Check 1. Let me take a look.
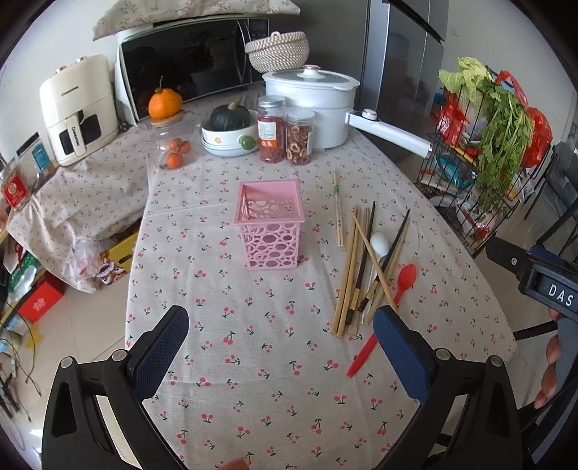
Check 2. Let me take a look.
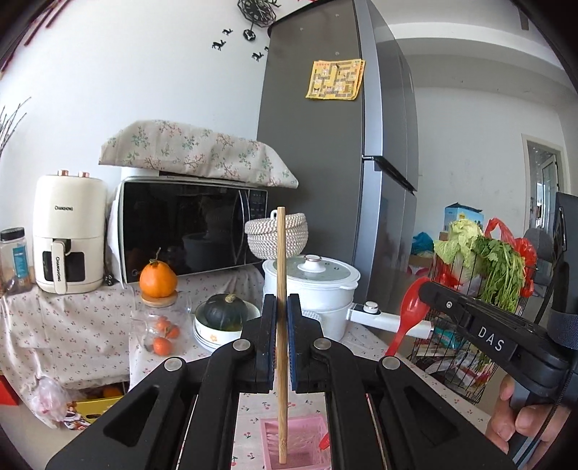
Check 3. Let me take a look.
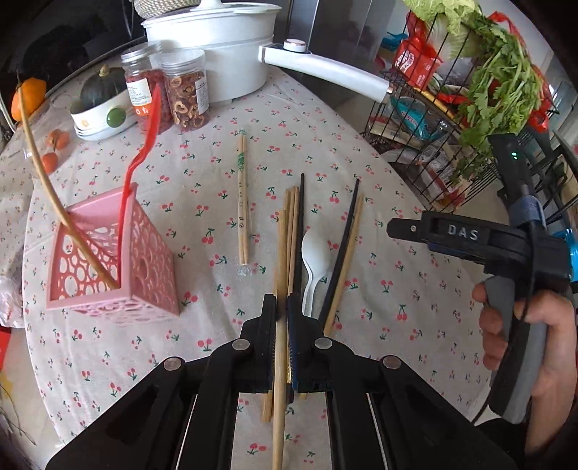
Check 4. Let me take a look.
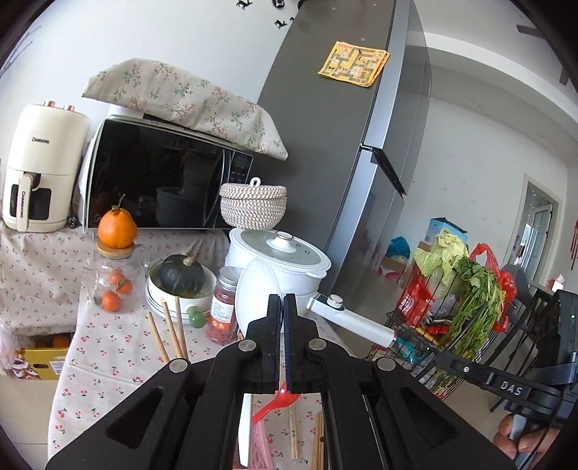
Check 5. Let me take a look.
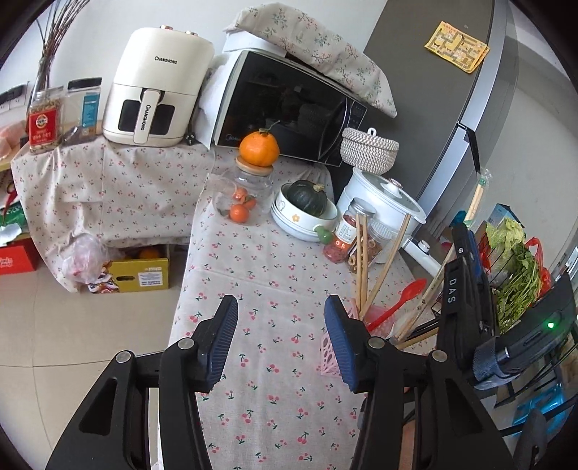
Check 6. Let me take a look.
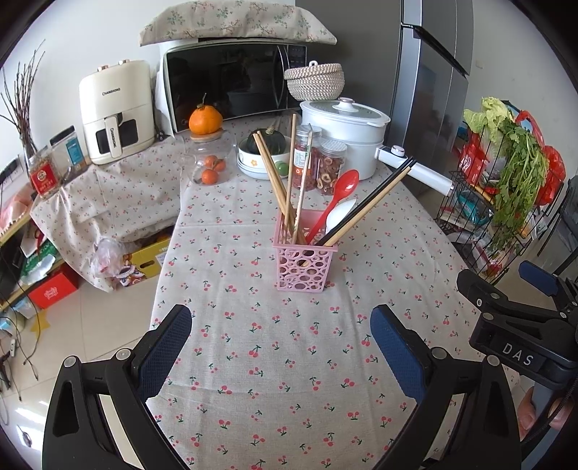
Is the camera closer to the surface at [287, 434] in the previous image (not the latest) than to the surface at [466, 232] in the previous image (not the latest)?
No.

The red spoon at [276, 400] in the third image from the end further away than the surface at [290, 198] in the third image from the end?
No.

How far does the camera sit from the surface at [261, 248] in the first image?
Approx. 27.7 cm.

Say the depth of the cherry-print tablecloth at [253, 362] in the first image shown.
Approx. 23.3 cm.

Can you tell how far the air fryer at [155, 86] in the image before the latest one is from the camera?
Approx. 32.7 cm.

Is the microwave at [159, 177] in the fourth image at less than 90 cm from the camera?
Yes.

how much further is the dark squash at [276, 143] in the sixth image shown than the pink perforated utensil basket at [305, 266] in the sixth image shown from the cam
Approx. 22.0 cm.

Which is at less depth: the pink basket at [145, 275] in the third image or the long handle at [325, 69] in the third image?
The pink basket.

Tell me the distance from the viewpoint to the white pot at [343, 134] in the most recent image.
Approx. 44.3 cm.

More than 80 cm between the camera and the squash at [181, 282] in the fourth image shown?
No.

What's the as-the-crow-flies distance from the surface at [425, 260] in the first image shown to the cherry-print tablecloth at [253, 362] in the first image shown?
Approx. 30.9 cm.

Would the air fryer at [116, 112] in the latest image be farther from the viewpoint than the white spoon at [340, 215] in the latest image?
Yes.

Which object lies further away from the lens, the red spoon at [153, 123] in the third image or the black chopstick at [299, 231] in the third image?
The black chopstick.

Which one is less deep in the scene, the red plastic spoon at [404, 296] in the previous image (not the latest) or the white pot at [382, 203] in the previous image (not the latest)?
The red plastic spoon.

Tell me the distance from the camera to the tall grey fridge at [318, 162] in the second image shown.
Approx. 79.2 cm.

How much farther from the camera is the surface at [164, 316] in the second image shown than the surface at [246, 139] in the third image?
10.9 cm.

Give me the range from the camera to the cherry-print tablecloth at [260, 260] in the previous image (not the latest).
Approx. 41.9 cm.

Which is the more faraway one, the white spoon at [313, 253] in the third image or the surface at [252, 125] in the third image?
The surface at [252, 125] in the third image.

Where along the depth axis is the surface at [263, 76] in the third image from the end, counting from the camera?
Approx. 84.7 cm.

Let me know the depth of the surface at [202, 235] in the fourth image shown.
Approx. 68.5 cm.

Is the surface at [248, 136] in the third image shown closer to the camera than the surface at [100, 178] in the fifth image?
Yes.

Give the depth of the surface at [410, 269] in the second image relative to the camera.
Approx. 242.7 cm.

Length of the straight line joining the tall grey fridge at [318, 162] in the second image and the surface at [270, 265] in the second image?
Approx. 47.1 cm.

